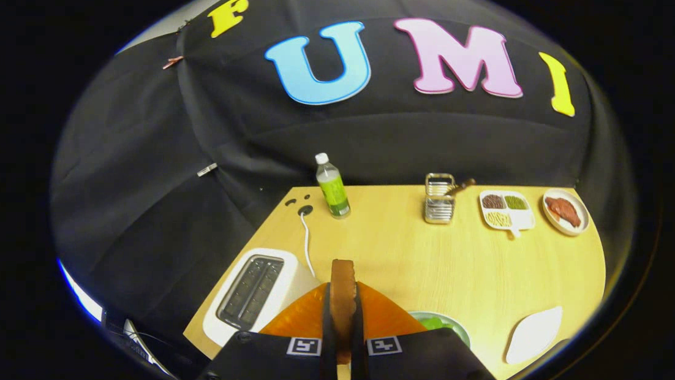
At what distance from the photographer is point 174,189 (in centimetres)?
58.1

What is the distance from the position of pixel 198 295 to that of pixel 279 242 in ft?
1.758

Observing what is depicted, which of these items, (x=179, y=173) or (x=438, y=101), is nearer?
(x=438, y=101)

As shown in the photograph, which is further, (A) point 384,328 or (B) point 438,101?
(B) point 438,101

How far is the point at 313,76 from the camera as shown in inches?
20.53

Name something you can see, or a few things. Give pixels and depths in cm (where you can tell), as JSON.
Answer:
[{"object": "wooden table", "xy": [413, 258], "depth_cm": 39.2}, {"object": "white toaster", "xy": [253, 292], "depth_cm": 22.8}, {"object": "divided white dish", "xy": [506, 211], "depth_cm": 38.8}, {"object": "green bottle", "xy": [332, 188], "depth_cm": 52.1}, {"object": "white tray", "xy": [534, 335]}, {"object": "wire rack", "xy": [439, 198]}]

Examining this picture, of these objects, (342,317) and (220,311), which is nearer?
(342,317)

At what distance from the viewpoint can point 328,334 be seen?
0.068 metres

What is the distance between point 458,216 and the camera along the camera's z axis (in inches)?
18.12

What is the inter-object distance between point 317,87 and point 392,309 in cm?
64.1

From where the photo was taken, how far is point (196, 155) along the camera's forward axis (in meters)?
0.675

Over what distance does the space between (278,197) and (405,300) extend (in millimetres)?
761

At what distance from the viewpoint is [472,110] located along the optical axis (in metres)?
0.445

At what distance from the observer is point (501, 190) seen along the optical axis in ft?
1.584

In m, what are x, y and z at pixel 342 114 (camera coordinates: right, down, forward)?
(0.012, -0.271, 0.591)

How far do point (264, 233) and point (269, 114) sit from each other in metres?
0.475

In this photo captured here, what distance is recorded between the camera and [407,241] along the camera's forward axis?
442 millimetres

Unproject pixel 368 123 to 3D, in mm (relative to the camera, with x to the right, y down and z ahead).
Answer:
(93, -237, 585)
